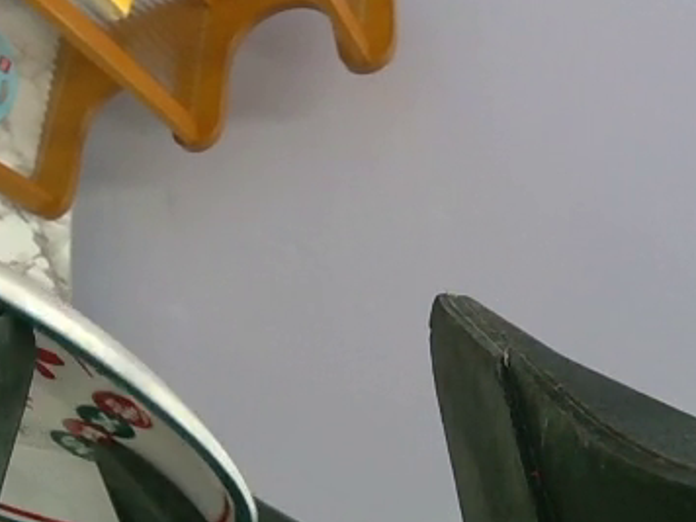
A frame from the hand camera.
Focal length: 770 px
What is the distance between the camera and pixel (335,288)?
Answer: 24.3in
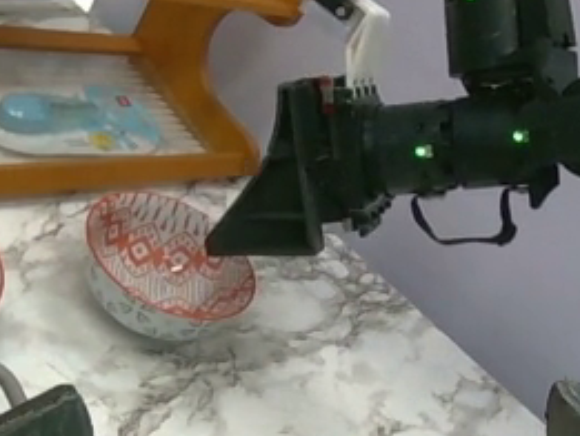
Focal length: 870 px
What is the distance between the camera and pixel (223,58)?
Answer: 35.5in
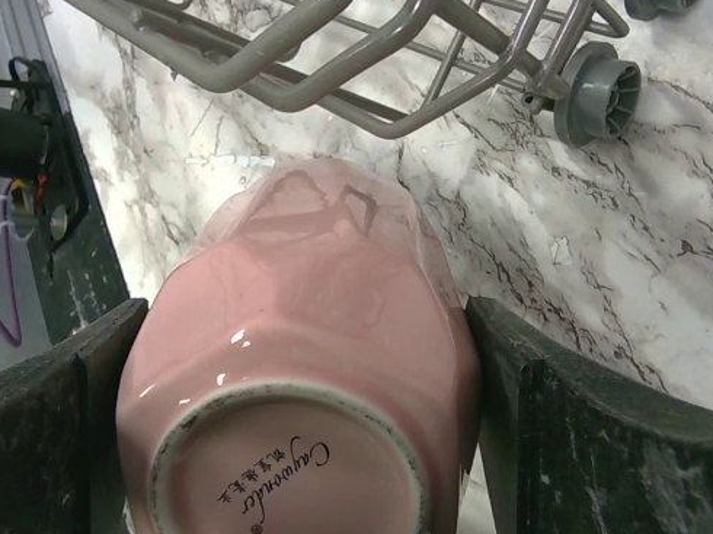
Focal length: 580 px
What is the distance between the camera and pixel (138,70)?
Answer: 17.0in
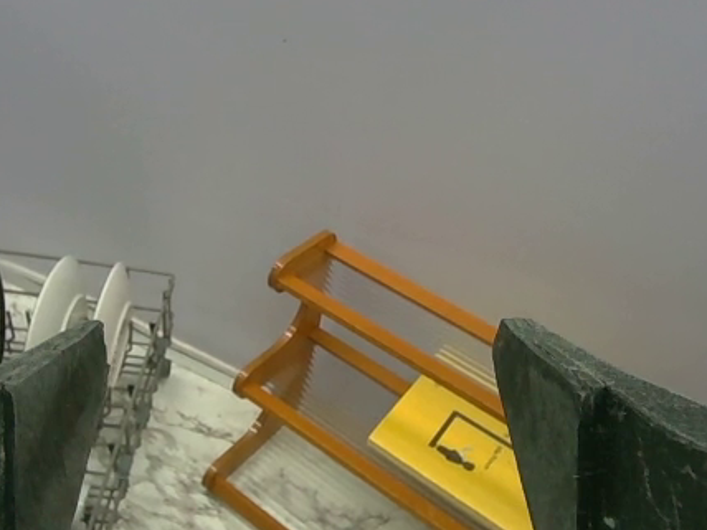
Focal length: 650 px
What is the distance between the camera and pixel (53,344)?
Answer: 4.9in
